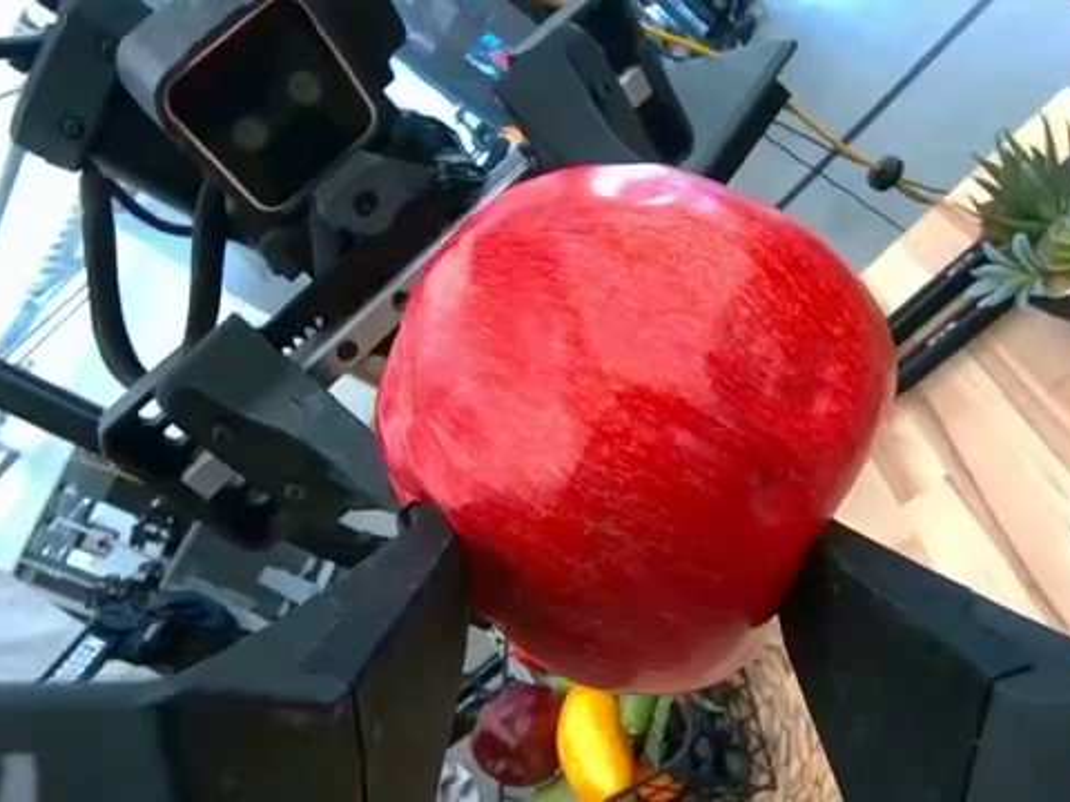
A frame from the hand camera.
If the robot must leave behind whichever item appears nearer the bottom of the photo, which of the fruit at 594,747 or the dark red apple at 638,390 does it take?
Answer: The dark red apple
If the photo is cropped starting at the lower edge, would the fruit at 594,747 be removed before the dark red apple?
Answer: Yes
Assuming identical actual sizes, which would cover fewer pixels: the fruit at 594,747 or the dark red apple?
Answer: The fruit
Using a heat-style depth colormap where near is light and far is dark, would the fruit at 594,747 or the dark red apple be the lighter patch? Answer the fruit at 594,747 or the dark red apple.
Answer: The dark red apple
